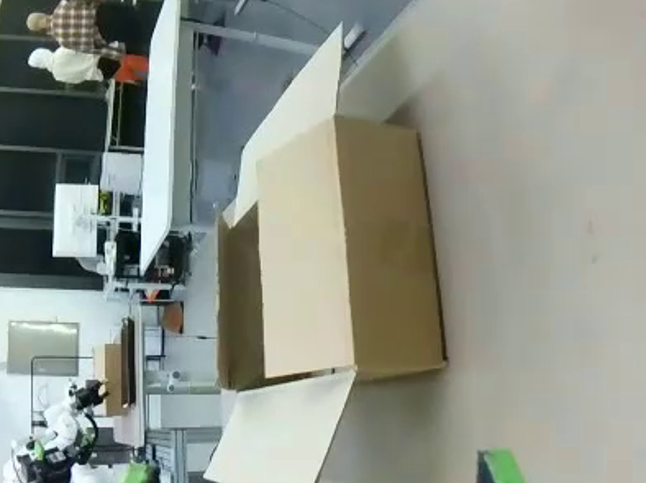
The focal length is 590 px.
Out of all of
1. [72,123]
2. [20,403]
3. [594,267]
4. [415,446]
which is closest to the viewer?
[594,267]

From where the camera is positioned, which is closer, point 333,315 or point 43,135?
point 333,315

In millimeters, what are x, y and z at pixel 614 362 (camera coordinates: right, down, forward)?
(204, 80, 375)

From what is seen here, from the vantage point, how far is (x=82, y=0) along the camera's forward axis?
4931mm

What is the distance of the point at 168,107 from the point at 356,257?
5.877ft

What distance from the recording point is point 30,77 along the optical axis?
575.2 centimetres

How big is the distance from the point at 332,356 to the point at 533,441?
0.19 metres

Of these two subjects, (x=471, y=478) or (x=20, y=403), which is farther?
(x=20, y=403)

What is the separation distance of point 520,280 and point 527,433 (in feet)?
0.41

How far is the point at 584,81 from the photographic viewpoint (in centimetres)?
41.8

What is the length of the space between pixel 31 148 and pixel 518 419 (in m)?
6.40

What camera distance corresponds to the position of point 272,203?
62.2 centimetres

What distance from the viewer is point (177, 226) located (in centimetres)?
194.7

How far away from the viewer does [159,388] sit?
2.46 meters

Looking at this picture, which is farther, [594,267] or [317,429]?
[317,429]

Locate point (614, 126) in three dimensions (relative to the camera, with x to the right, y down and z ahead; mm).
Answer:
(210, -87, 390)

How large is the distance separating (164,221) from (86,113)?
4.98 m

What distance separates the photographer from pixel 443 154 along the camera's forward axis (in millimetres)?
580

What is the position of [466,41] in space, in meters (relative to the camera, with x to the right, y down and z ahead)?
(0.142, -0.199, 0.555)

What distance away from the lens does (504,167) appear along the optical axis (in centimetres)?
50.0

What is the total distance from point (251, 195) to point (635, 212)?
0.53 m

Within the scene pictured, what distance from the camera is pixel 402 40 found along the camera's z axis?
65.9 centimetres

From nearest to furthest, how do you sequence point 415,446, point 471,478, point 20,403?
point 471,478, point 415,446, point 20,403
